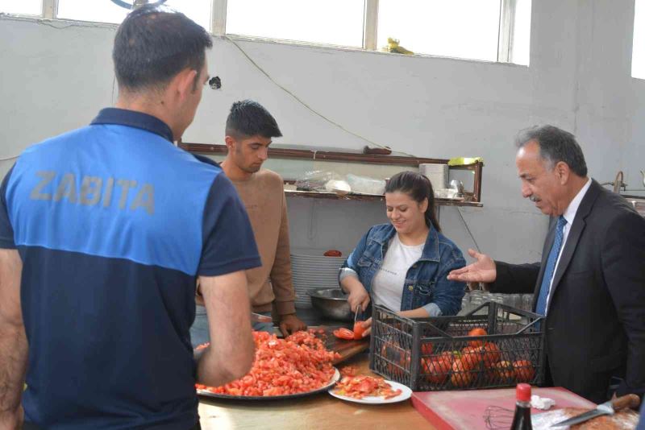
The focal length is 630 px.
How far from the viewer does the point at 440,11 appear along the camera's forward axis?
5531 mm

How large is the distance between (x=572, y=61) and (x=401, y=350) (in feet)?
14.0

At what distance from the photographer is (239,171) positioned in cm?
336

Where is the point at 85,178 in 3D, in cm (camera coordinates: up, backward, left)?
(7, -124, 47)

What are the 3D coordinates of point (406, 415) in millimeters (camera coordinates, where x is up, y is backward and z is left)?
(-641, -2018, -270)

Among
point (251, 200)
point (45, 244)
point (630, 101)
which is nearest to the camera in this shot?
point (45, 244)

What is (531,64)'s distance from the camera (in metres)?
5.50

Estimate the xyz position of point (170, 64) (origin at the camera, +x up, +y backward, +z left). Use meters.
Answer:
(0.31, -1.31, 0.32)

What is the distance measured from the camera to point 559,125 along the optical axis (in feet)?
18.3

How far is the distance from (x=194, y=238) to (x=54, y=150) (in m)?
0.35

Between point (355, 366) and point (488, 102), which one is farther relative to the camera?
point (488, 102)

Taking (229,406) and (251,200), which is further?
(251,200)

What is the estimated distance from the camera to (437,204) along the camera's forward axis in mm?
4770

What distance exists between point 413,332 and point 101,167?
1.28 metres

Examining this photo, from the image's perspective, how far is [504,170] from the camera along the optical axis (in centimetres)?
544

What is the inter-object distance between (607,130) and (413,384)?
4.43m

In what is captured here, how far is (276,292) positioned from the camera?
346cm

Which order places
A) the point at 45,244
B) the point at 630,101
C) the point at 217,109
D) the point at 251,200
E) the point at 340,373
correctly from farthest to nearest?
1. the point at 630,101
2. the point at 217,109
3. the point at 251,200
4. the point at 340,373
5. the point at 45,244

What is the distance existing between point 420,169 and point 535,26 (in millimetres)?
1722

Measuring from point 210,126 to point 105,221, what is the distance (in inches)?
146

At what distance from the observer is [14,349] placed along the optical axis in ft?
4.49

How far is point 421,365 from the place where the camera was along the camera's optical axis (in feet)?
7.14

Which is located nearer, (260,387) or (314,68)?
(260,387)
